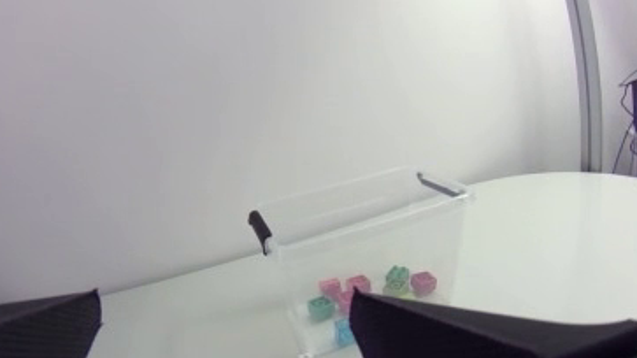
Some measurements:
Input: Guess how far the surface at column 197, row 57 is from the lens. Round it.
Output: 73 cm or so.
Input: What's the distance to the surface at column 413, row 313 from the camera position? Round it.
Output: Around 8 cm.
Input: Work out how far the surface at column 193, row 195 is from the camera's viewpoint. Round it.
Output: I'd say 78 cm.
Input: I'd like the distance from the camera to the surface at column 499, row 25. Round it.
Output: It's 103 cm away.
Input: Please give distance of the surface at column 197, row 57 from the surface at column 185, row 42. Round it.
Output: Close to 4 cm.
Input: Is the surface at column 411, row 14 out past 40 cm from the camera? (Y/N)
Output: Y
